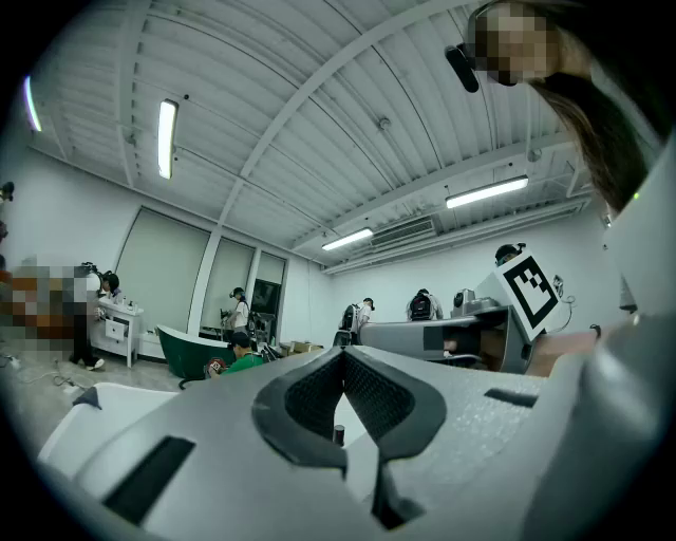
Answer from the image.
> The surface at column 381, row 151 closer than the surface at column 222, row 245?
yep
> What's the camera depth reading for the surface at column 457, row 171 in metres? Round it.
1.5 m
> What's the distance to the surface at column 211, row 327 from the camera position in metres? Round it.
2.4 m
